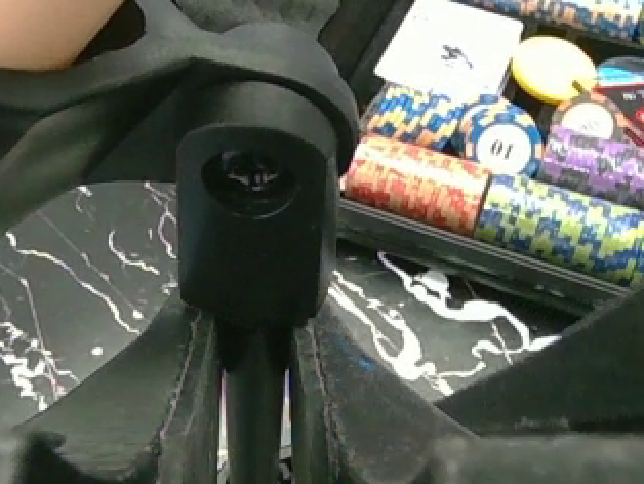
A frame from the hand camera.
Which is at less depth: the point at (x=142, y=409) or the point at (x=528, y=298)?
The point at (x=142, y=409)
Measure how far the point at (x=165, y=411) and the point at (x=44, y=142) are from each other.
1.2 in
Which has more distance from the camera: the point at (x=165, y=411) or the point at (x=456, y=374)?
The point at (x=456, y=374)
The point at (x=44, y=142) is it farther from camera than the point at (x=117, y=331)? Return a boolean.
False
